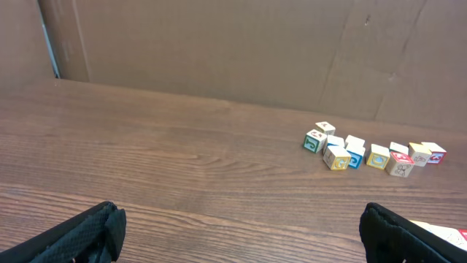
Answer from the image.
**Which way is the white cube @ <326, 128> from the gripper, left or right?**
The white cube @ <326, 128> lies to the gripper's right.

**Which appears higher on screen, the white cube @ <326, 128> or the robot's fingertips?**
The white cube @ <326, 128> is higher in the 2D image.

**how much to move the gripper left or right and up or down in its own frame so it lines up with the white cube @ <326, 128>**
The in-plane displacement from the gripper axis to the white cube @ <326, 128> amounts to 185 mm right and 130 mm down.

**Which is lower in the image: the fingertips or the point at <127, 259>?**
In the image, the point at <127, 259> appears lower than the fingertips.

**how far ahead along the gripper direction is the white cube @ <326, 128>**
Ignoring sideways offset, the white cube @ <326, 128> is ahead of the fingertips along the gripper's pointing direction by 361 mm.

